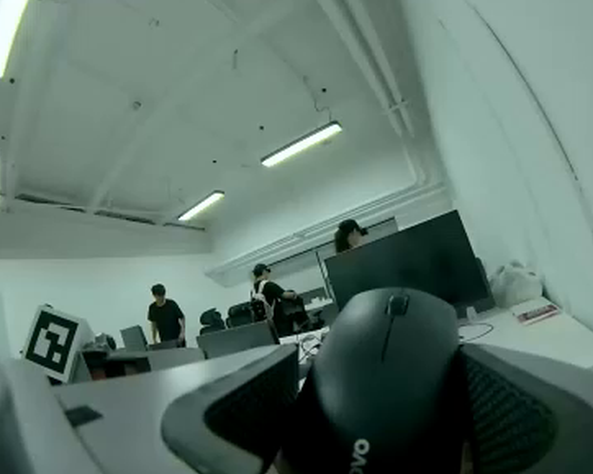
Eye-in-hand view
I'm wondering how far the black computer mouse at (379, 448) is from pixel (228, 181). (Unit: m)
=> 4.80 metres
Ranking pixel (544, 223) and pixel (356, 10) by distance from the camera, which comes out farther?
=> Pixel (356, 10)
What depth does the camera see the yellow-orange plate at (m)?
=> Not in the image
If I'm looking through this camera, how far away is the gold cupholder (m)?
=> No gold cupholder in view
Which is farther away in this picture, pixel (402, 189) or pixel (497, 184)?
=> Pixel (402, 189)
